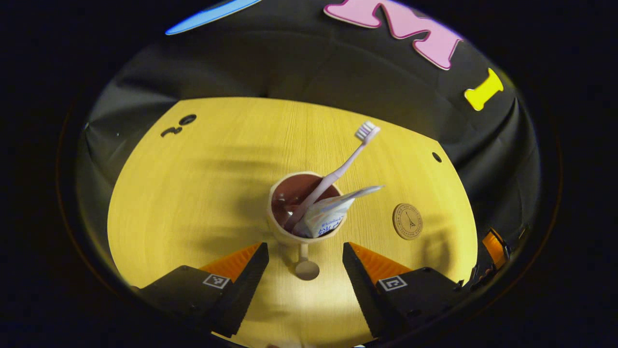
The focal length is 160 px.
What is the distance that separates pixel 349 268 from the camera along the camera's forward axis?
0.365 feet

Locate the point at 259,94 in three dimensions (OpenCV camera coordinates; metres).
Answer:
(-0.133, -0.255, 0.351)

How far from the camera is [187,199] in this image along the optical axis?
0.658 ft

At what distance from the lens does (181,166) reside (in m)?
0.226

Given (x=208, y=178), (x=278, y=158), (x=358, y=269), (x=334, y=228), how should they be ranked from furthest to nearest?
(x=278, y=158)
(x=208, y=178)
(x=334, y=228)
(x=358, y=269)

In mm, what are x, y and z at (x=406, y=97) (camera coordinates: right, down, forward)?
(279, -255, 314)

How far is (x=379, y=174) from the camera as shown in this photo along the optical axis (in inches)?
12.36

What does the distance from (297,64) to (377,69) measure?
18.3cm

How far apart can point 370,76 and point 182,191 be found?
478 mm

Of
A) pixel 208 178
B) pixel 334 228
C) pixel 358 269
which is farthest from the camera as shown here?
pixel 208 178

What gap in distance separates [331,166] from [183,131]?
36.2 centimetres

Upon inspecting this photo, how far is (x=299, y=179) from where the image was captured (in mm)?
165

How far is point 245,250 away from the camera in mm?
118

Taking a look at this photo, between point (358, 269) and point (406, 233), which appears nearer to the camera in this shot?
point (358, 269)

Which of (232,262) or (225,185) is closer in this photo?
(232,262)

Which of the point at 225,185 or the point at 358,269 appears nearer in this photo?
the point at 358,269

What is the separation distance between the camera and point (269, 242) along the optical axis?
0.201 m

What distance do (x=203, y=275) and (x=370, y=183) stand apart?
30.9 cm

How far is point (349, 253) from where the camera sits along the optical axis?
121mm

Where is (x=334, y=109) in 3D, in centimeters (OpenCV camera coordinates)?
(7.8, -22.9, 41.2)

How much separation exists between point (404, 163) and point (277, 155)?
0.322 meters

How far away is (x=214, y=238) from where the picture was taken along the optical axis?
183 millimetres

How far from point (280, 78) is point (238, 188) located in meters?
0.303
